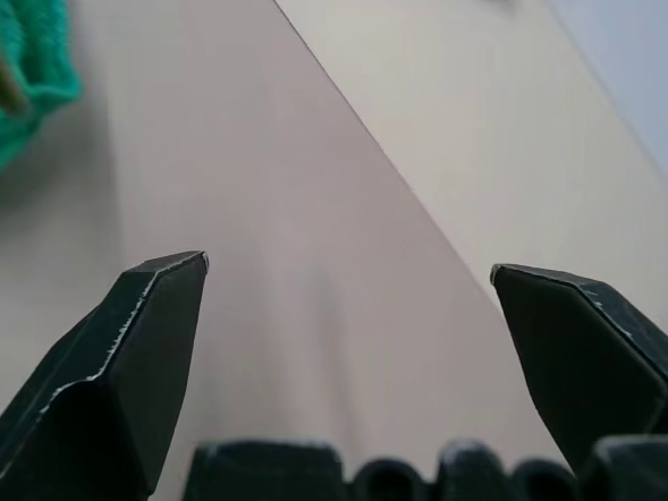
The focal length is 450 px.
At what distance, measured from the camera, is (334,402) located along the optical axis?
209 millimetres

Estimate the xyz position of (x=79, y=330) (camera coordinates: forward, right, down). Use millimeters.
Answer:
(62, -36, 11)

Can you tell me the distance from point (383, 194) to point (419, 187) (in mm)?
38

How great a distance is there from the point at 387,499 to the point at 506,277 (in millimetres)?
54

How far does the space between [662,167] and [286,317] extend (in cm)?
57.5

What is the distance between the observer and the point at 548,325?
0.080 metres

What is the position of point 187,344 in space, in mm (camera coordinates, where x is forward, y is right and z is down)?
(87, -29, 18)

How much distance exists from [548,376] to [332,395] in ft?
0.470

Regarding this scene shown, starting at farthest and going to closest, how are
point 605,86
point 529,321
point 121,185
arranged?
1. point 605,86
2. point 121,185
3. point 529,321

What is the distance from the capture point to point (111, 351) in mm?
58

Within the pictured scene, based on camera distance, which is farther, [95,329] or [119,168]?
[119,168]

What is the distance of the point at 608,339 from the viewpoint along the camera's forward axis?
6.6 cm

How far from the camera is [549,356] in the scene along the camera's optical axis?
0.261 feet

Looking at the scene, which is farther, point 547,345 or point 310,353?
point 310,353

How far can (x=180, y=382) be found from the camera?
0.082 meters

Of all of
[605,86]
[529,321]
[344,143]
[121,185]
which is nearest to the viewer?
[529,321]

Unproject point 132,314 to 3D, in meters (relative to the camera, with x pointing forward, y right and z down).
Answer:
(0.064, -0.029, 0.009)

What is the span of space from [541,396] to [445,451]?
3.0 cm

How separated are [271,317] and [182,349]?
0.129 m

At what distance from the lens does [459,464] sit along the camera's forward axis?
6.1 cm

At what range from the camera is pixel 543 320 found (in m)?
0.082

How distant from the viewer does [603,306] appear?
0.229 ft

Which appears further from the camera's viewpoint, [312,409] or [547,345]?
[312,409]
